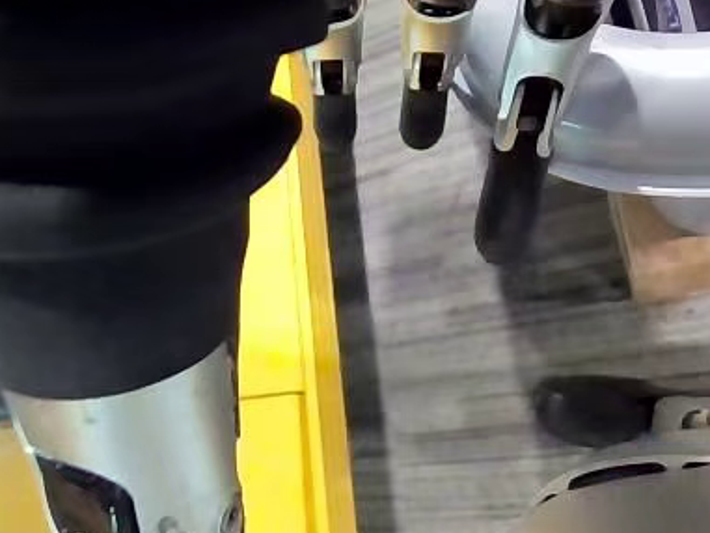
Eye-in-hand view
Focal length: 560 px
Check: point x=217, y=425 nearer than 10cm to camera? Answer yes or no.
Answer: yes
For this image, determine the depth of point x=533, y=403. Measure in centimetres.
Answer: around 57.1cm
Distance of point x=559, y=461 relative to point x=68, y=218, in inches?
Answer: around 23.0in
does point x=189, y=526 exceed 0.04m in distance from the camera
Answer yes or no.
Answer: yes
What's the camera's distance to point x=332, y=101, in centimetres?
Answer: around 15.3cm
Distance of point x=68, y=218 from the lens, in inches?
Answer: around 1.9in
